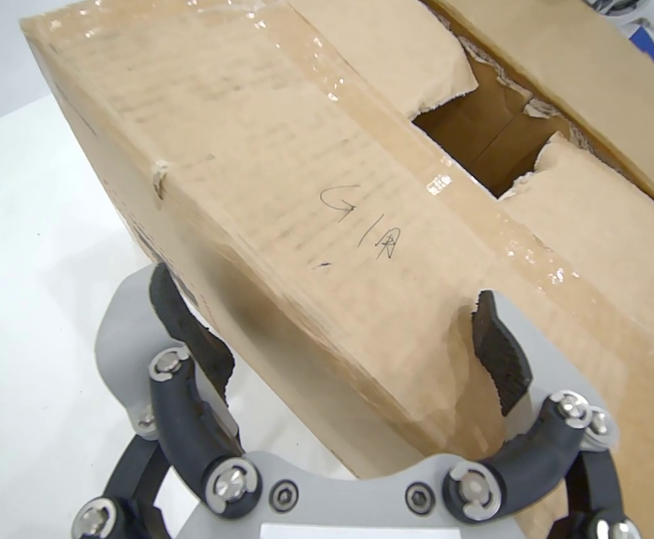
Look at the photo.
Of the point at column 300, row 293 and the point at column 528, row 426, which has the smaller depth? point at column 528, row 426
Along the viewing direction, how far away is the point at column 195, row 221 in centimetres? 10.8
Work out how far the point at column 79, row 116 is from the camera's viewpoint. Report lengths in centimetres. 13.3
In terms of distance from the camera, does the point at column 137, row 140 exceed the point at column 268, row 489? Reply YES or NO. YES.
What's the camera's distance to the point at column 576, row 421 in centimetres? 6.8
